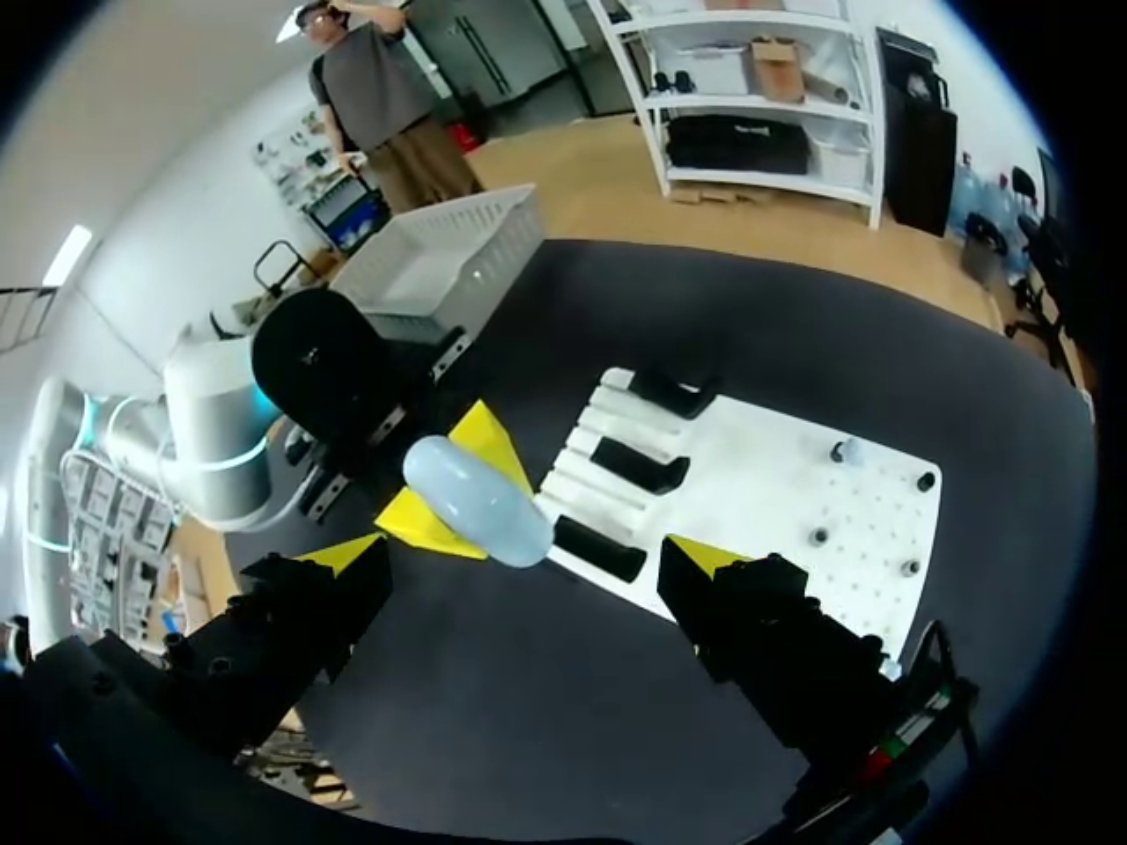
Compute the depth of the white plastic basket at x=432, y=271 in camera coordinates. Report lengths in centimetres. 55.8 centimetres from the camera.
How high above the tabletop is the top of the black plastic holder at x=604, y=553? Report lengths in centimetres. Its top is 4.4 centimetres up.
